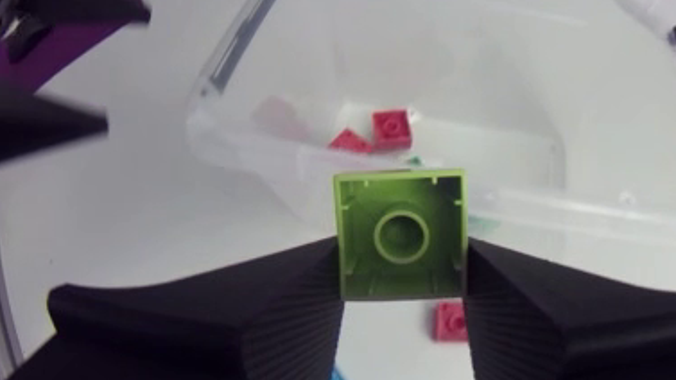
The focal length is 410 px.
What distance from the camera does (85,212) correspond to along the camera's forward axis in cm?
38.0

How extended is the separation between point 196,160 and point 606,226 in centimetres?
35.5

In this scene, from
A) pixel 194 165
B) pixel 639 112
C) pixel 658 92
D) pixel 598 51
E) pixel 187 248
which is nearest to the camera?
pixel 658 92

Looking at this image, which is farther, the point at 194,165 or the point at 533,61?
the point at 194,165

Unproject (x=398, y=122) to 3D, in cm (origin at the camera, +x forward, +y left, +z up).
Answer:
(36.0, -5.4, 6.0)

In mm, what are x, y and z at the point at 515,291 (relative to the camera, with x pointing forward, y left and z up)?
(61, -28, -17)

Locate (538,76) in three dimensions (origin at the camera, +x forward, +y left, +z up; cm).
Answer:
(29.8, -16.5, 9.3)

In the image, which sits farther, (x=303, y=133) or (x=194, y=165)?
(x=194, y=165)

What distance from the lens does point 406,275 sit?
105mm

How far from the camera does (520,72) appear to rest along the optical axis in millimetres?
301

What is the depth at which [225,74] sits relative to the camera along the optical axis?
216 millimetres

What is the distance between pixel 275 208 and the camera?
35.9 centimetres

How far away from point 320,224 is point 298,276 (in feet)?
0.860

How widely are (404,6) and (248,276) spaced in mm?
268

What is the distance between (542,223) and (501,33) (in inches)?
7.10

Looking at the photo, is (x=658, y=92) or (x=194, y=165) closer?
(x=658, y=92)

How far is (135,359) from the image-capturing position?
0.047m

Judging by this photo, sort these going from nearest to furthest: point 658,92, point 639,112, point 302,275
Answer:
point 302,275, point 658,92, point 639,112

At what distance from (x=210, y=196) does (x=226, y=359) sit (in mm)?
343

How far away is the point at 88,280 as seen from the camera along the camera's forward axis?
34.6 centimetres

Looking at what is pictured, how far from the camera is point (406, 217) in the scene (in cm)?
10.6

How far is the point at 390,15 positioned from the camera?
0.293m

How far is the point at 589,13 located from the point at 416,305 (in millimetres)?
260
